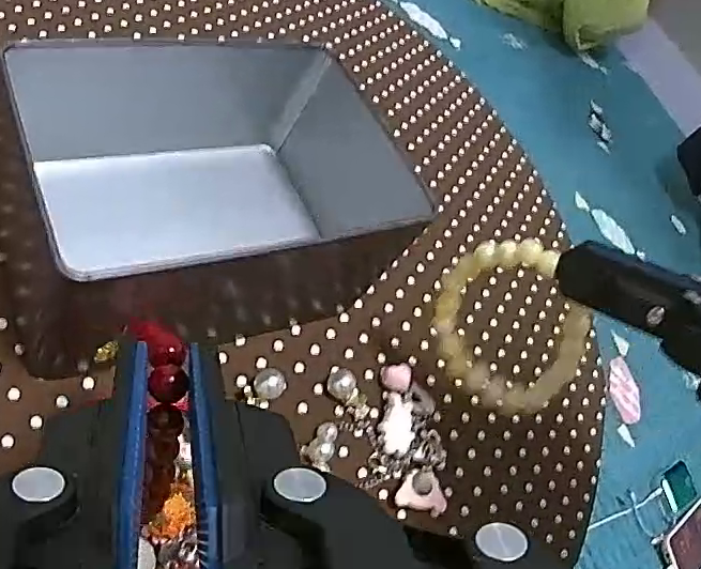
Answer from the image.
Which of the grey tin @ (208, 188) and the bunk bed @ (486, 17) is the camera farther from?
=> bunk bed
Which one is closer up, the spot at pixel (637, 354) or the spot at pixel (259, 9)?
=> spot at pixel (259, 9)
What's the depth of the spot at pixel (54, 360) in this frame? Give it in metres. Just the number.
=> 0.193
From this vantage point, how far off is the spot at pixel (122, 31)? Give it in metres. Just the number.
=> 0.314
